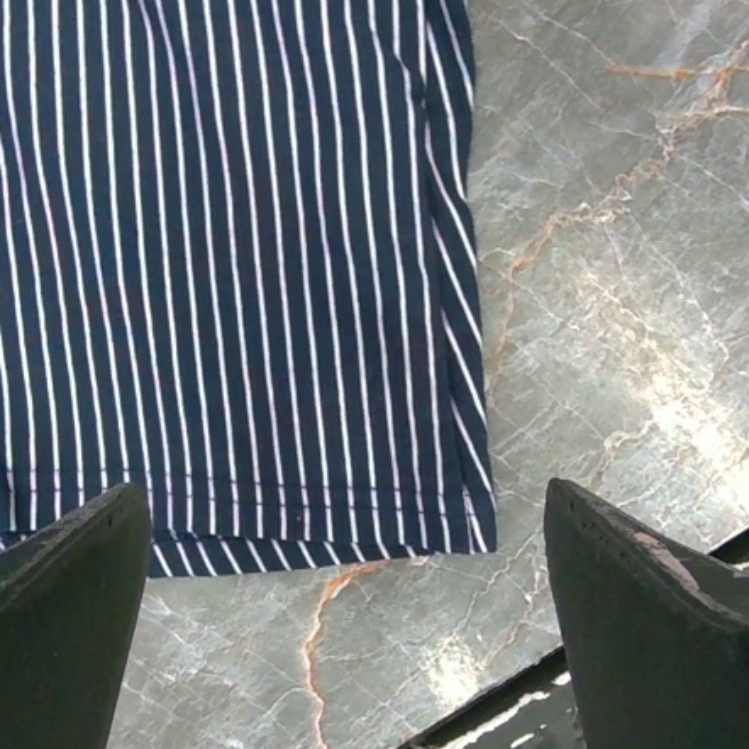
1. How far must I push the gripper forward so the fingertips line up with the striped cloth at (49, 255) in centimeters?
8.1
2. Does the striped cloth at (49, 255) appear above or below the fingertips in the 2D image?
above
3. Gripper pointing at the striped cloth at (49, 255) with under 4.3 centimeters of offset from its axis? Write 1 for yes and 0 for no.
0
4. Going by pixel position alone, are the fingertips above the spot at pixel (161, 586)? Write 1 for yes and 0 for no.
1
